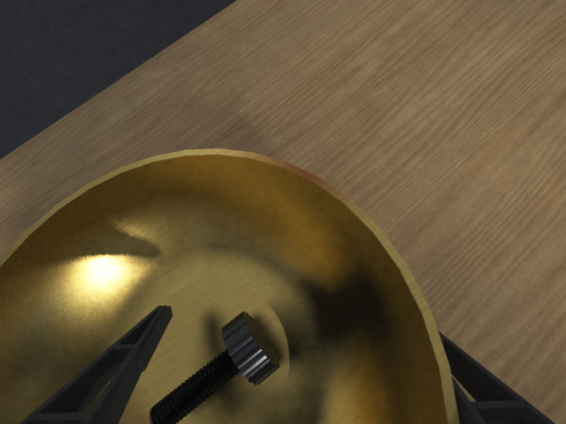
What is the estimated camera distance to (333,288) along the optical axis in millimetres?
127

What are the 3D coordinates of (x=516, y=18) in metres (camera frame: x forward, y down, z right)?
(0.202, -0.142, 0.172)

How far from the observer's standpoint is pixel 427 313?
0.086 meters

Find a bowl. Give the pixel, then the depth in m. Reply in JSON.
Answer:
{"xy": [211, 271], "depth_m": 0.152}

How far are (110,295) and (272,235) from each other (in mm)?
89

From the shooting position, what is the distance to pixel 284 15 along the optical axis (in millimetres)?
234

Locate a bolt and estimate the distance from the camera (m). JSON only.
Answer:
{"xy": [213, 375], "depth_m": 0.117}

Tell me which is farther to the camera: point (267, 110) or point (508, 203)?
point (267, 110)

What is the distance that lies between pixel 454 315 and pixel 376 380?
0.057 m

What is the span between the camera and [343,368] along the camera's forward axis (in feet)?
0.391

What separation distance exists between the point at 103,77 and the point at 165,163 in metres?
1.855

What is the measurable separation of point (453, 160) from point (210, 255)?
0.154 meters

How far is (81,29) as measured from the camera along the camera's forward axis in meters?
1.734

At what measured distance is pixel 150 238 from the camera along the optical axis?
145mm

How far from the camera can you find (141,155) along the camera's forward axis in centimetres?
19.6

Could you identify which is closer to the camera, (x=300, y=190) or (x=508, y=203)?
(x=300, y=190)

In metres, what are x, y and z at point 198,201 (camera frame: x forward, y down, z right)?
(0.140, -0.005, -0.043)

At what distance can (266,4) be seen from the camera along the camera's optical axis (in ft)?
0.795

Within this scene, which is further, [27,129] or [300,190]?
[27,129]
